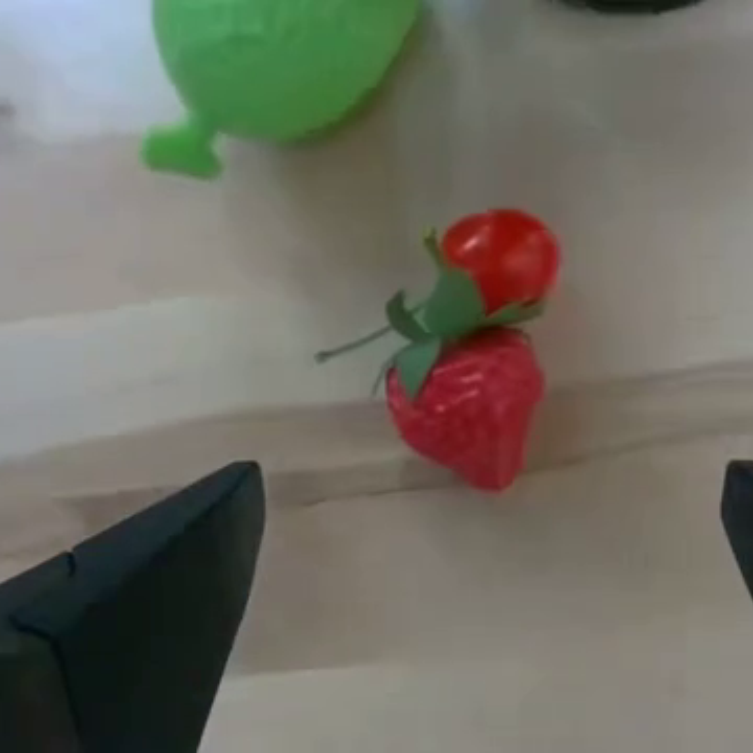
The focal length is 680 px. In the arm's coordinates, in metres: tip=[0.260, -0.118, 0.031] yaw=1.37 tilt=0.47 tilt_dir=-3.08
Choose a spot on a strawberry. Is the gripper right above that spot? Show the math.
Strawberry: pixel (467, 404)
Where the gripper would land: (519, 478)
Error right in the picture ≈ -0.009 m
Error up in the picture ≈ 0.015 m
Picture right, in the arm's axes = (cos(yaw), sin(yaw)) = (cos(1.37), sin(1.37)) = (0.199, 0.980)
Picture up, in the arm's axes = (-sin(yaw), cos(yaw)) = (-0.980, 0.199)
Move = error right × picture right + error up × picture up = -0.009 × (0.199, 0.980) + 0.015 × (-0.980, 0.199) = (-0.016, -0.006) m
Goal = tip + move = (0.260, -0.118) + (-0.016, -0.006) = (0.244, -0.124) m
Length of the move = √((-0.016)² + (-0.006)²) = 0.017 m
Lined up (within 0.02 m)? 0.017 < 0.02, so yes
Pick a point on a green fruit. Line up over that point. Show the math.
Green fruit: pixel (285, 51)
Where the gripper would land: (519, 478)
Error right in the picture ≈ -0.042 m
Error up in the picture ≈ 0.081 m
Picture right, in the arm's axes = (cos(yaw), sin(yaw)) = (cos(1.37), sin(1.37)) = (0.199, 0.980)
Picture up, in the arm's axes = (-sin(yaw), cos(yaw)) = (-0.980, 0.199)
Move = error right × picture right + error up × picture up = -0.042 × (0.199, 0.980) + 0.081 × (-0.980, 0.199) = (-0.088, -0.025) m
Goal = tip + move = (0.260, -0.118) + (-0.088, -0.025) = (0.172, -0.143) m
Length of the move = √((-0.088)² + (-0.025)²) = 0.091 m
Lined up to begin with (within 0.02 m)? 0.091 ≥ 0.02, so no
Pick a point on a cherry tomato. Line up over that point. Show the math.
Cherry tomato: pixel (500, 256)
Where the gripper would land: (519, 478)
Error right in the picture ≈ -0.003 m
Error up in the picture ≈ 0.045 m
Picture right, in the arm's axes = (cos(yaw), sin(yaw)) = (cos(1.37), sin(1.37)) = (0.199, 0.980)
Picture up, in the arm's axes = (-sin(yaw), cos(yaw)) = (-0.980, 0.199)
Move = error right × picture right + error up × picture up = -0.003 × (0.199, 0.980) + 0.045 × (-0.980, 0.199) = (-0.045, 0.006) m
Goal = tip + move = (0.260, -0.118) + (-0.045, 0.006) = (0.215, -0.112) m
Length of the move = √((-0.045)² + 0.006²) = 0.045 m
Lined up to begin with (within 0.02 m)? 0.045 ≥ 0.02, so no
